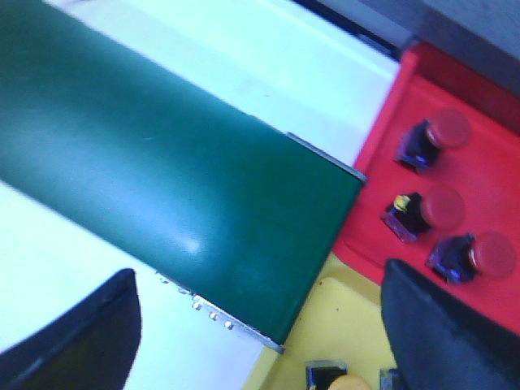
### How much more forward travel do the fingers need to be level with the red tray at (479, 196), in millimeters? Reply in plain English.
Along the tool axis, the red tray at (479, 196) sits beyond the tool tip by 307 millimeters.

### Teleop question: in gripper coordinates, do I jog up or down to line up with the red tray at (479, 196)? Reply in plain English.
To aim directly at the red tray at (479, 196), the end effector must shift, in its own frame, down.

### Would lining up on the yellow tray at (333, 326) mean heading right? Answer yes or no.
yes

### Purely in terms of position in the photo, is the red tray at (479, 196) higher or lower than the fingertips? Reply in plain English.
In the photo, the red tray at (479, 196) appears higher than the fingertips.

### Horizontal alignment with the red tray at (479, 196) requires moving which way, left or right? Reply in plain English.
Measured against the claw, the red tray at (479, 196) lies right.

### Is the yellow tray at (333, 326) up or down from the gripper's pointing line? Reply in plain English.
In the gripper's own frame, pointing straight at the yellow tray at (333, 326) requires the gripper to move down.

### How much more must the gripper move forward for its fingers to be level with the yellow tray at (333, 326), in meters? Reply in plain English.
Moving straight along its axis, the tool tip reaches the level of the yellow tray at (333, 326) after 0.212 meters.

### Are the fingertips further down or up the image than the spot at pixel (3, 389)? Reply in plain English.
In the image, the fingertips appear further up.

